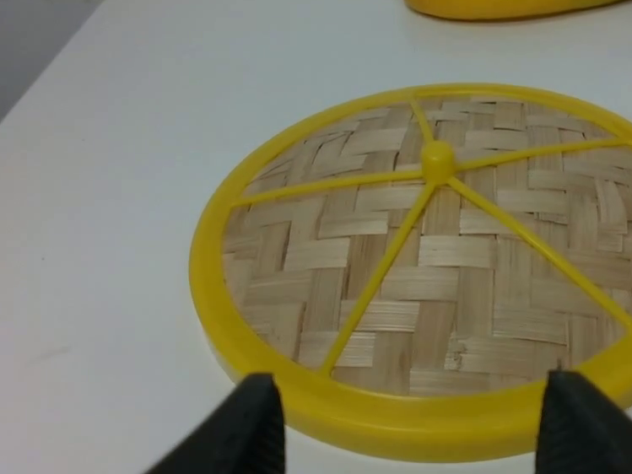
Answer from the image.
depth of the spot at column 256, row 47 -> About 18.7 in.
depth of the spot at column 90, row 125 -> About 17.0 in.
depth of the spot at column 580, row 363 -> About 10.0 in.
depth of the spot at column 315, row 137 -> About 14.6 in.
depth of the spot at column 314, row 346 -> About 10.8 in.
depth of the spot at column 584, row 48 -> About 17.0 in.
